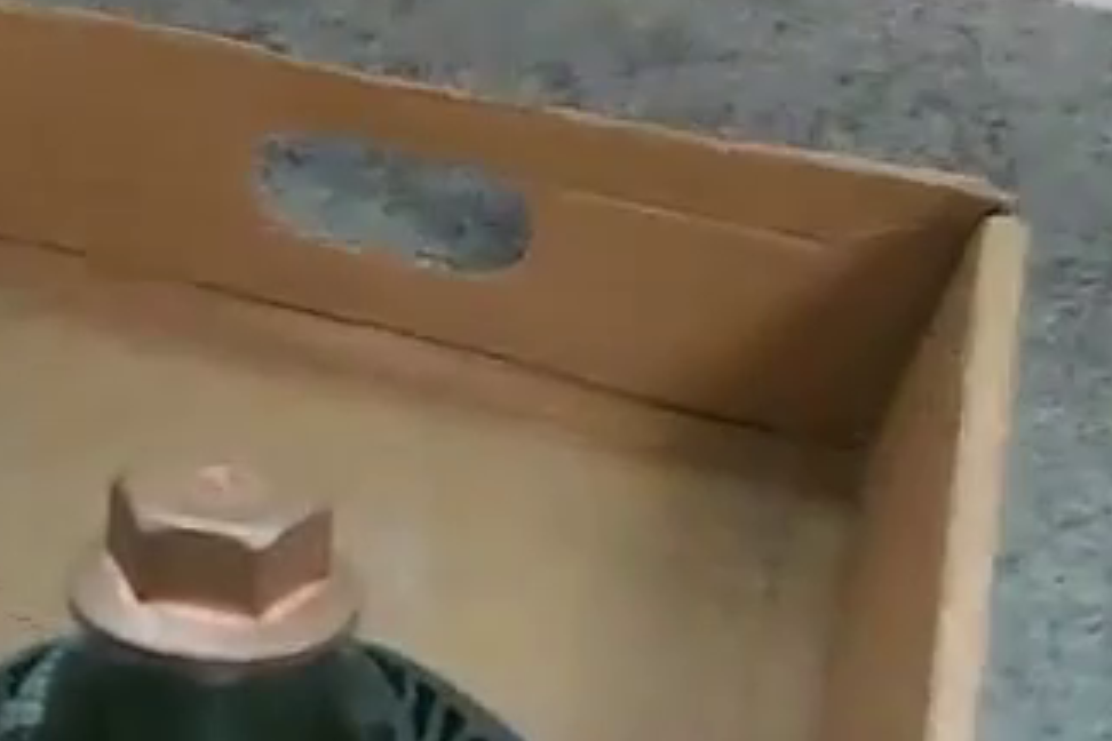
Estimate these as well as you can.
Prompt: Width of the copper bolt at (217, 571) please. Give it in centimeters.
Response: Roughly 1.9 cm.

